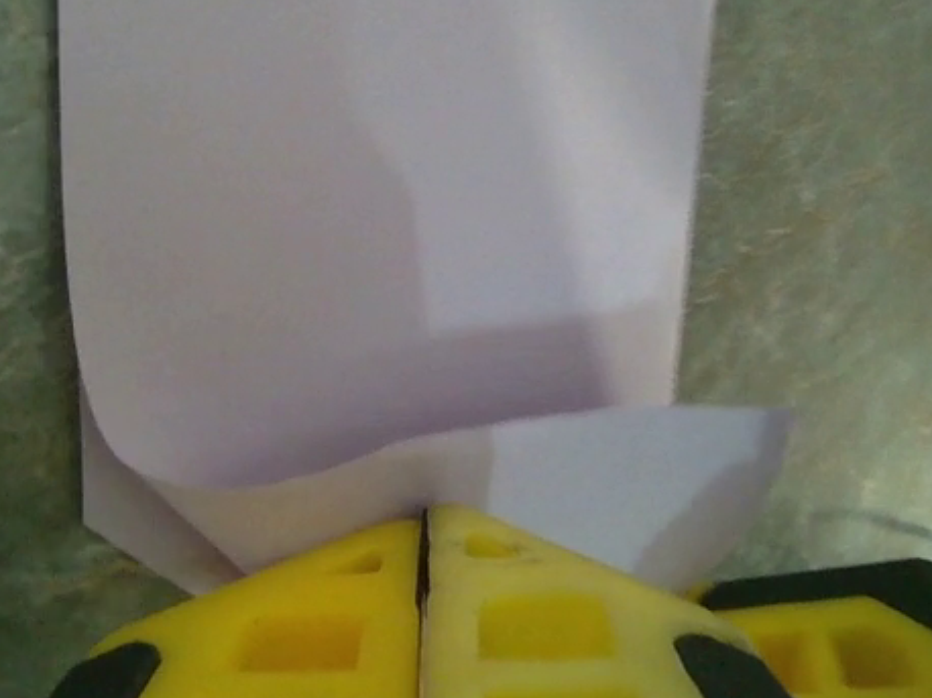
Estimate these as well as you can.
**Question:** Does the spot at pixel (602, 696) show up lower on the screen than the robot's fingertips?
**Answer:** Yes.

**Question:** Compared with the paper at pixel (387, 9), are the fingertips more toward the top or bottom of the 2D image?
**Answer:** The fingertips are nearer the bottom of the 2D image than the paper at pixel (387, 9).

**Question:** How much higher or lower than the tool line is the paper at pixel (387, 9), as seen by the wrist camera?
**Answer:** 2.3 inches up in the wrist view.

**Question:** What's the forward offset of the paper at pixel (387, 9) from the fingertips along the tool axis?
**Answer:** 1.0 inches in the pointing direction.

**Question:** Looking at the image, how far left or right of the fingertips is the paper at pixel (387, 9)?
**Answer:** Best guess: 0.2 inches to the left.

